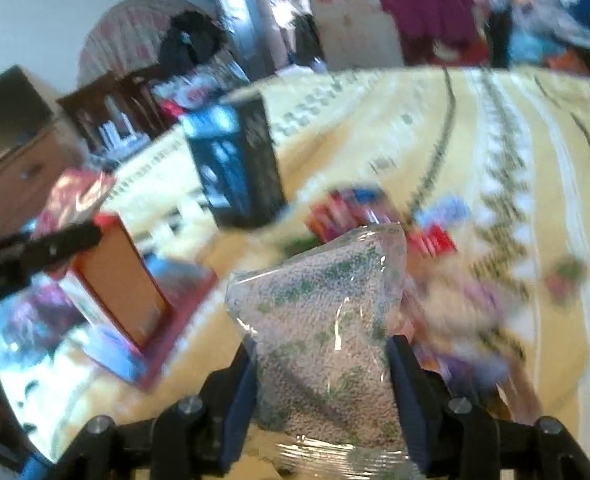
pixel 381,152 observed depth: 55.8 centimeters
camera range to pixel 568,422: 15.2 centimeters
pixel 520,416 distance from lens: 16.7 centimeters
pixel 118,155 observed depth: 147.2 centimeters
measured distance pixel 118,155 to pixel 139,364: 151.4 centimeters
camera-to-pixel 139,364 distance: 30.8 centimeters
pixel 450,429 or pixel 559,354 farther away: pixel 559,354
